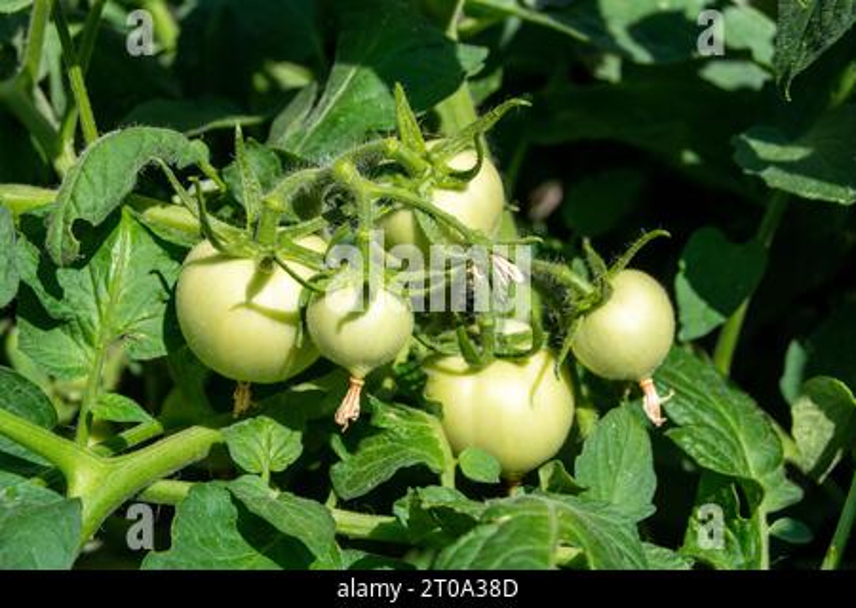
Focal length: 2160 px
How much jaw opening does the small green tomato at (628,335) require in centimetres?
2.8 centimetres.
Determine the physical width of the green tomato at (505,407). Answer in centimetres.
4.3 centimetres.
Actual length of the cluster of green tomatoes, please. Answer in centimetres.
13.3 centimetres.
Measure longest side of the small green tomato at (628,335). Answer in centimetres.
4.2 centimetres.
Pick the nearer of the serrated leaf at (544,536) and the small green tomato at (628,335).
The serrated leaf.
